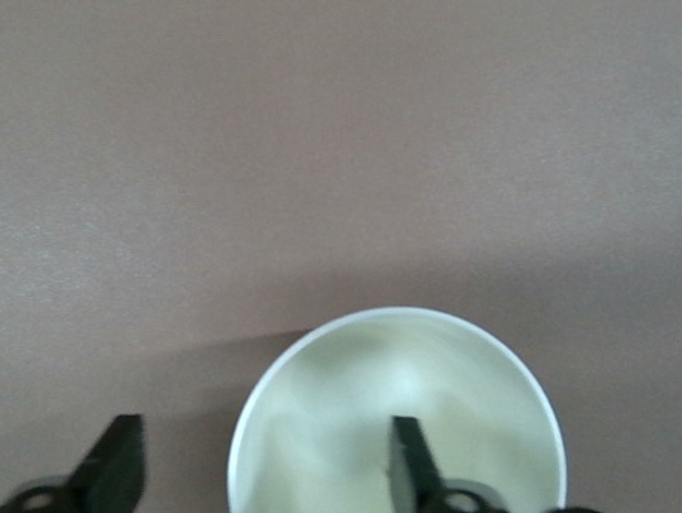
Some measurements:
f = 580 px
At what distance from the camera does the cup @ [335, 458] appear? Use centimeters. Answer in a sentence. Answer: The cup @ [335, 458] sits 20.7 centimetres from the camera.
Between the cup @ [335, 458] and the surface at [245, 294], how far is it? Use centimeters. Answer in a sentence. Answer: The distance separating the surface at [245, 294] and the cup @ [335, 458] is roughly 6.6 centimetres.
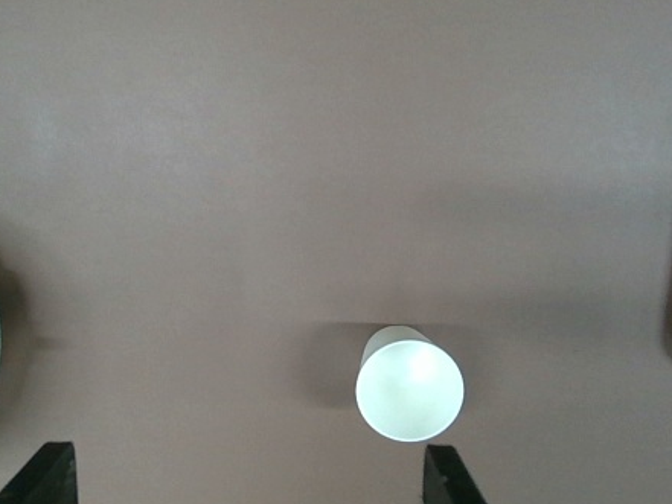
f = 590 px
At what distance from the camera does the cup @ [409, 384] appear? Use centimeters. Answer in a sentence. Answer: The cup @ [409, 384] sits 42.9 centimetres from the camera.
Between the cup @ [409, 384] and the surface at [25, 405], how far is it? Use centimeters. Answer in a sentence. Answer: The distance separating the surface at [25, 405] and the cup @ [409, 384] is roughly 35.3 centimetres.
